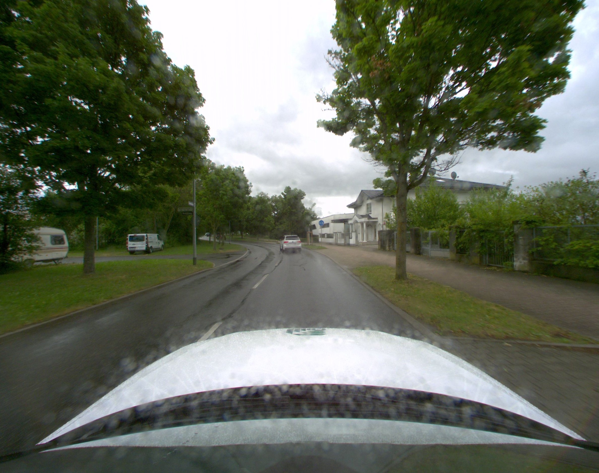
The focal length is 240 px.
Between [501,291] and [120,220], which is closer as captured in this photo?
[501,291]

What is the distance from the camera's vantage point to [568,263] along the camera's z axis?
664 cm

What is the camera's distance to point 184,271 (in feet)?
34.3

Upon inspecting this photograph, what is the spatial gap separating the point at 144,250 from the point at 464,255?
2617 cm

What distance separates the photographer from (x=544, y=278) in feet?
22.2

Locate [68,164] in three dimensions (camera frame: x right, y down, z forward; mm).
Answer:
(-6613, -2048, 7061)

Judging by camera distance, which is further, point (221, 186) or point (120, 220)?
point (221, 186)

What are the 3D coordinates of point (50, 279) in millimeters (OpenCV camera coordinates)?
(-8216, 1408, 8161)

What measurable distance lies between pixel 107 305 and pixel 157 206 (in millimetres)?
5974

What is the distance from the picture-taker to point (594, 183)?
23.6ft

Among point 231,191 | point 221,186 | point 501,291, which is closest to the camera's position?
point 501,291

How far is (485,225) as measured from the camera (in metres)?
9.44

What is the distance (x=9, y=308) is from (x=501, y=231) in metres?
13.8

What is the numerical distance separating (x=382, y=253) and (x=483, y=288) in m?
10.0

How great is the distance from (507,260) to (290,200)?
33290 millimetres

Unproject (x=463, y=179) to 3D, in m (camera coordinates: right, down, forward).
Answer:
(20.85, -7.09, 30.58)

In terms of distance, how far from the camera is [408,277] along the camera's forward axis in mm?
7312

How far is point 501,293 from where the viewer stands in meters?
5.35

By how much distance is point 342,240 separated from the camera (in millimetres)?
31525

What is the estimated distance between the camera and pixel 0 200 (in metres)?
10.3

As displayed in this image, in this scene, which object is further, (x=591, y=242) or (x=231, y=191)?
(x=231, y=191)

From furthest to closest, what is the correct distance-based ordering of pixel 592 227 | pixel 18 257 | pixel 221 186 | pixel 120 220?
pixel 221 186 → pixel 18 257 → pixel 120 220 → pixel 592 227

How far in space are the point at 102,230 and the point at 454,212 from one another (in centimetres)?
3549
